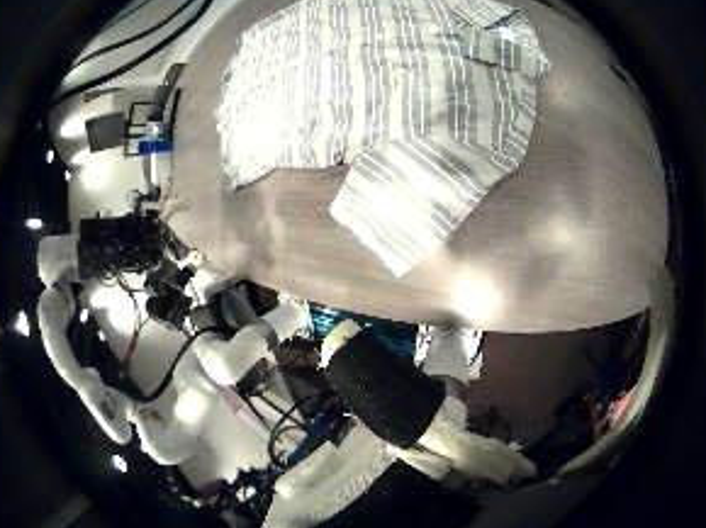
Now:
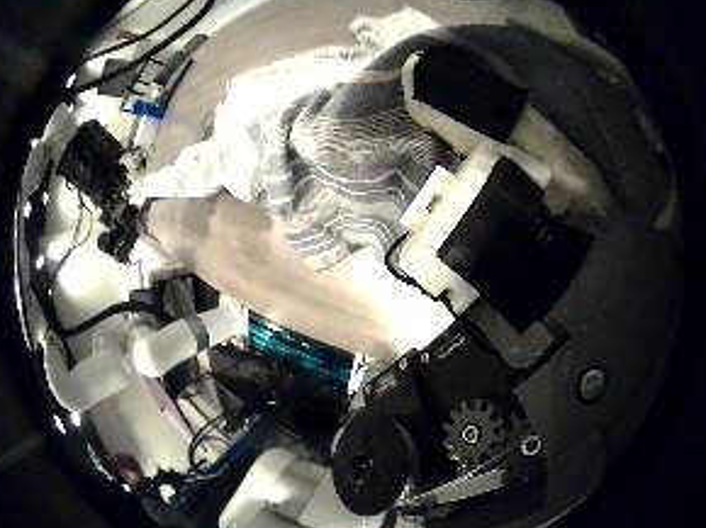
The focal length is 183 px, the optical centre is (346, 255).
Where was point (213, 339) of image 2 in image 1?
[280, 336]
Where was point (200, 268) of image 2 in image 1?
[252, 273]
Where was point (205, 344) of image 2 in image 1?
[274, 342]
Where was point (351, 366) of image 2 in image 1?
[415, 338]
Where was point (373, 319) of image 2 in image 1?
[432, 289]
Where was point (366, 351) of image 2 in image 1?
[428, 321]
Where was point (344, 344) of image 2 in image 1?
[405, 317]
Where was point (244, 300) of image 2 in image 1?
[303, 294]
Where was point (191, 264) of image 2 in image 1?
[241, 271]
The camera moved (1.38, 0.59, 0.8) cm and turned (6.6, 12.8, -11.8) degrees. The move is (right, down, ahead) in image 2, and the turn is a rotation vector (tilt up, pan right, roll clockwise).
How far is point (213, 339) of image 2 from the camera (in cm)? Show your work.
Match in image 1: (280, 336)
Lens distortion: too large to triangulate
Depth by eye ≈ 38.5 cm
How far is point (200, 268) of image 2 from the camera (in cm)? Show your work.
Match in image 1: (252, 273)
Lens distortion: too large to triangulate
Depth by eye ≈ 40.6 cm
